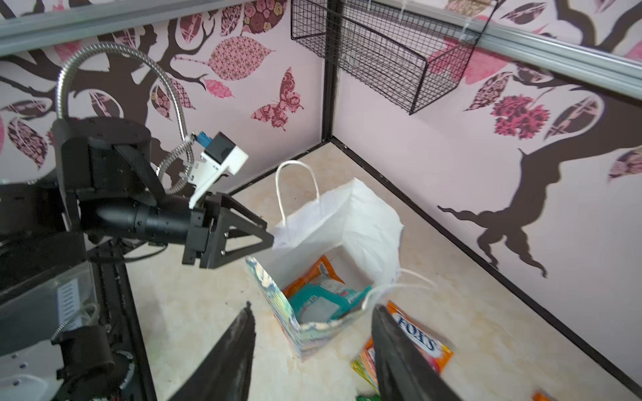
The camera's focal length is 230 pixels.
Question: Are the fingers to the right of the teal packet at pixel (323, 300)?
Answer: no

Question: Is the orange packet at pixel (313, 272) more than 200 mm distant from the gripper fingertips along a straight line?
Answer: yes

